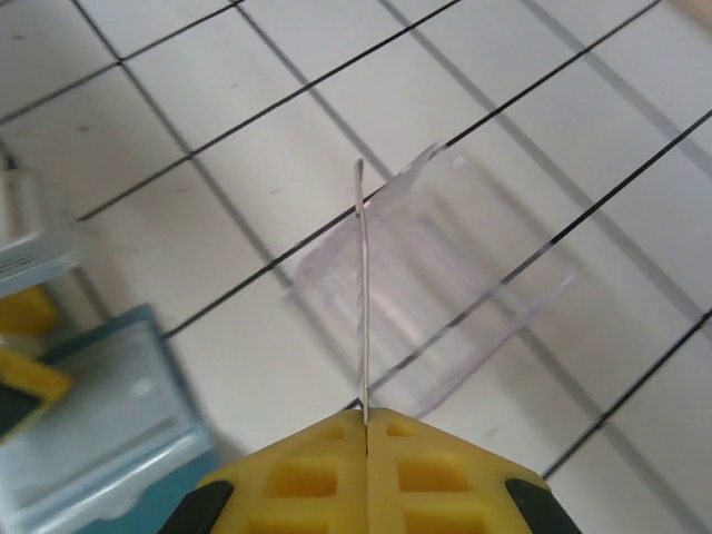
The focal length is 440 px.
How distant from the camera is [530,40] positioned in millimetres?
349

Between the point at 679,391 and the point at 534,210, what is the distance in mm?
143

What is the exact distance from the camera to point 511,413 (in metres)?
0.26

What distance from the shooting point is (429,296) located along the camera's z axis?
10.99 inches

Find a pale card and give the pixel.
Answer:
(361, 267)

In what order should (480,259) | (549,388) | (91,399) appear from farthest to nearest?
1. (480,259)
2. (549,388)
3. (91,399)

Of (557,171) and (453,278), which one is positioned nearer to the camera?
(453,278)

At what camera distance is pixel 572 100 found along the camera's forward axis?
0.33m

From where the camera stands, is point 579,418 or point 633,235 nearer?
point 579,418

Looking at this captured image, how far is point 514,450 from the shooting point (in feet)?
0.83

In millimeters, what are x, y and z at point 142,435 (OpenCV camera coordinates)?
(-117, 90, 240)

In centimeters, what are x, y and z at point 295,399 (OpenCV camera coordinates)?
(-3.5, 7.5, 25.7)

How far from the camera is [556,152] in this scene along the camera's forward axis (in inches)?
12.50

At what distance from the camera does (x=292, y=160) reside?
0.31 metres

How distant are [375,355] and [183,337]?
11.7 cm

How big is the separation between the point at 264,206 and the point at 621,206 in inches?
9.78

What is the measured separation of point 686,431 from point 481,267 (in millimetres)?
155

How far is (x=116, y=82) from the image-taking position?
1.045 ft
